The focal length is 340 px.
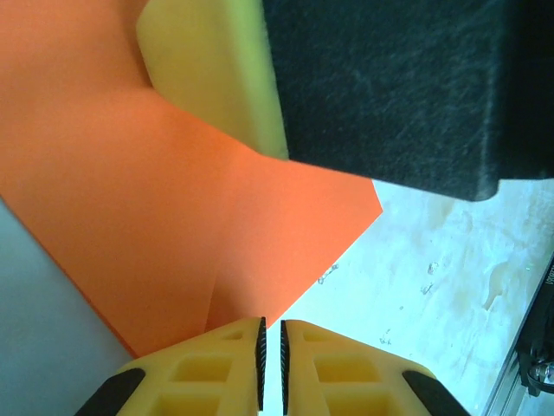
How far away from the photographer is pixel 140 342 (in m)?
0.080

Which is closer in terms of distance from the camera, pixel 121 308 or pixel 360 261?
pixel 121 308

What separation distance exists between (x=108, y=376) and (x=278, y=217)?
0.059 meters

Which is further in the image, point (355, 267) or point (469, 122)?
point (355, 267)

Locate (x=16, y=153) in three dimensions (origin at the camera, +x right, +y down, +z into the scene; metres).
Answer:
(-0.047, -0.011, 0.063)

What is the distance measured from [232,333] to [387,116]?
0.060 m

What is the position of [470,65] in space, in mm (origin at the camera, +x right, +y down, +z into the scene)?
(26, -19, 43)

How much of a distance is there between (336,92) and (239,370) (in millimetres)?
52

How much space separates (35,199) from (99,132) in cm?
1.8

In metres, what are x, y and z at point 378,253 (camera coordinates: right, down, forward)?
(0.044, 0.017, 0.140)

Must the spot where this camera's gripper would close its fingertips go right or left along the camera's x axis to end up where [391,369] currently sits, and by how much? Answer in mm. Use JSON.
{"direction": "right", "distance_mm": 22}

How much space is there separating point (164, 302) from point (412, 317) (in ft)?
0.413

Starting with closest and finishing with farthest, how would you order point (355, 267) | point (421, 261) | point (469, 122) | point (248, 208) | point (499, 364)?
point (469, 122)
point (248, 208)
point (355, 267)
point (421, 261)
point (499, 364)

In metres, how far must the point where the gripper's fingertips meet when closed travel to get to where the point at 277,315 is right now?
0.013

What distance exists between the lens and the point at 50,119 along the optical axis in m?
0.066

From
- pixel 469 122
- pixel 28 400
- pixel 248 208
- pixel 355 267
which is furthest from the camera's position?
pixel 355 267

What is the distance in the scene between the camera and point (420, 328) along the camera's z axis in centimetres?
16.8

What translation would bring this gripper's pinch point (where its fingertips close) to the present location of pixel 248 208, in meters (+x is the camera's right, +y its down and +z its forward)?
(-0.007, -0.035, 0.003)

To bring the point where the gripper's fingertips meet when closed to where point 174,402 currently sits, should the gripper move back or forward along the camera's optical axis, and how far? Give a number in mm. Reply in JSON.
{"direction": "back", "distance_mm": 35}

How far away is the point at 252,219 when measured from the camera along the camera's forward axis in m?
0.098

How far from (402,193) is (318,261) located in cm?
5.8

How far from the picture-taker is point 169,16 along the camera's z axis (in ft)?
0.184

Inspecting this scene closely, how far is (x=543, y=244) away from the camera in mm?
302

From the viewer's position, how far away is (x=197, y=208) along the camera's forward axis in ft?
0.284

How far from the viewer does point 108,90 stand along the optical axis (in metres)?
0.071

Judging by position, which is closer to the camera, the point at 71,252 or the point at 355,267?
the point at 71,252

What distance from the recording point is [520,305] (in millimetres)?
274
